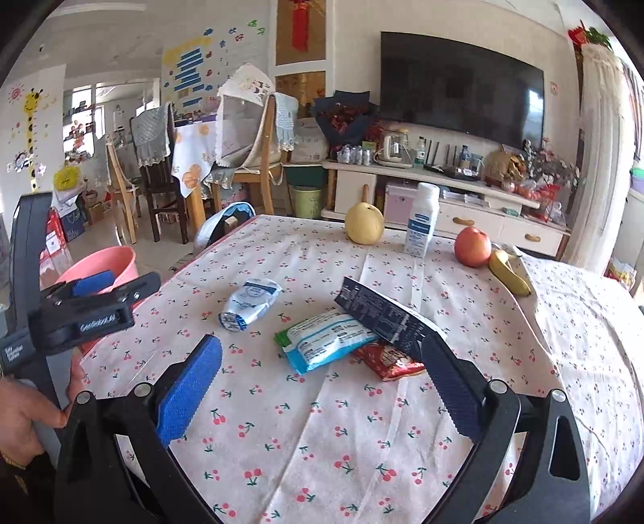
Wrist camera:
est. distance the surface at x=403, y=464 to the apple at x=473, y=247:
38.6 cm
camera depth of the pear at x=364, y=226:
45.8 cm
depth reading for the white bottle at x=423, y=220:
41.3 cm
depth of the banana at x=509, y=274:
34.7 cm
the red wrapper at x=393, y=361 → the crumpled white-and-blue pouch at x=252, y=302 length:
18.1 cm
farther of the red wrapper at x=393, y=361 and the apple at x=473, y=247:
the apple
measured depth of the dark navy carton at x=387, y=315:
24.8 cm
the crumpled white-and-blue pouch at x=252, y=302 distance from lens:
30.0 cm
